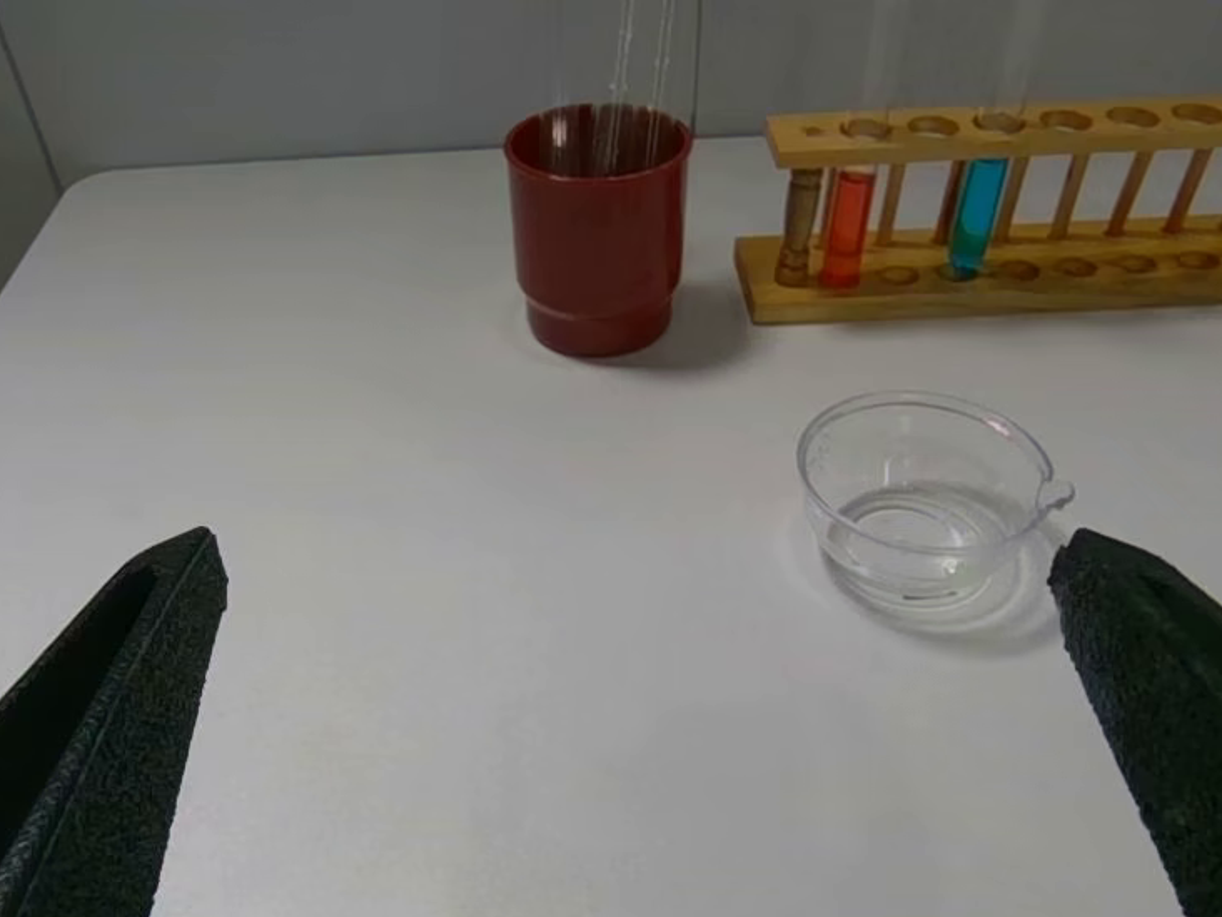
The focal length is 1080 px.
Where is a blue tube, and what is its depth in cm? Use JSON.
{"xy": [985, 172], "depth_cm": 47.7}
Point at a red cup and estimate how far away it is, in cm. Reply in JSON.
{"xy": [606, 281], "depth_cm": 47.4}
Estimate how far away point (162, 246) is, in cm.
60.0
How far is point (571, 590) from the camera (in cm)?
40.1
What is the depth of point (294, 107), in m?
0.67
